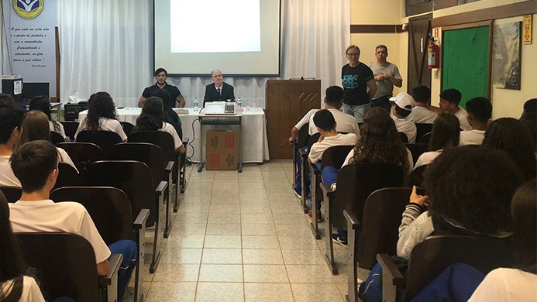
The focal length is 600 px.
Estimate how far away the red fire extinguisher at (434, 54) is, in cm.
768.8
